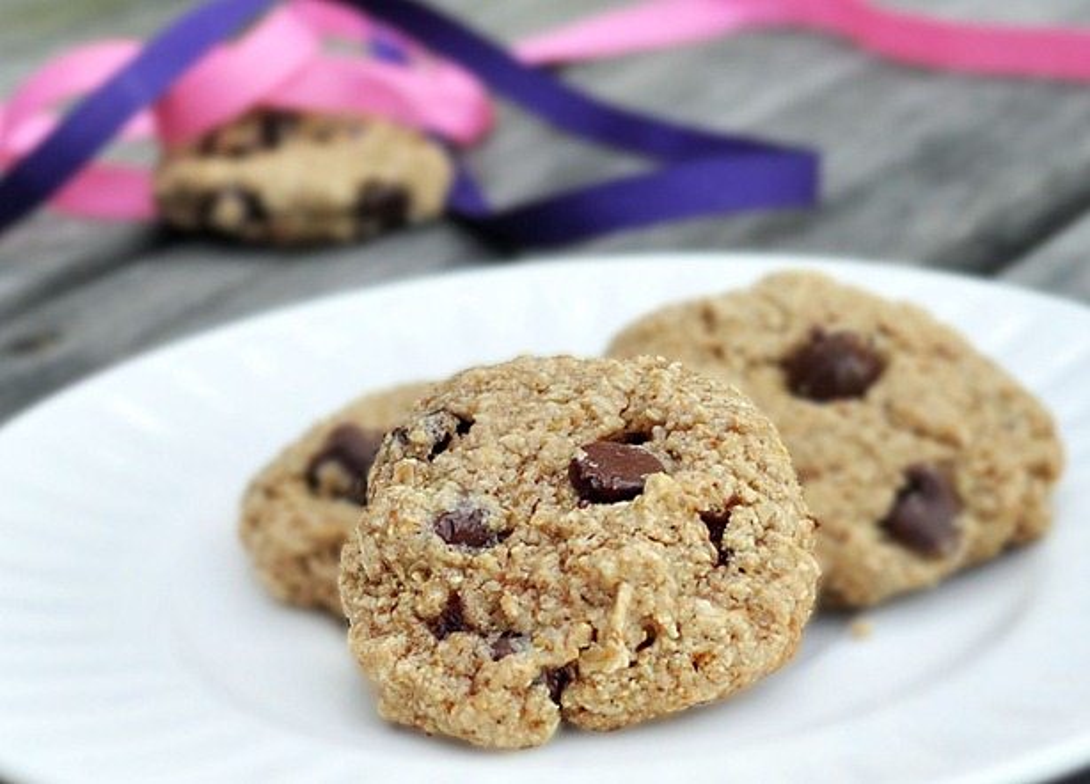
If you measured from the camera, how much farther would the point at (574, 304) be than the chocolate chip located at (833, 366)?
A: 26 cm
B: 13 cm
C: 50 cm
D: 7 cm
Answer:
D: 7 cm
Check whether the point at (288, 520) lies at a greater depth than the cookie located at (576, 552).
A: Yes
B: No
Answer:
A: Yes
Does the camera see the point at (622, 611) from a shorter distance than the point at (897, 472)?
A: Yes
B: No
Answer:
A: Yes
how far away is the chocolate chip located at (833, 366) from the cookie located at (576, 552)
A: 7 cm
B: 5 cm
Answer:
A: 7 cm
How far is the point at (622, 611) to the point at (897, 472)?
A: 7 cm
B: 15 cm
Answer:
A: 7 cm
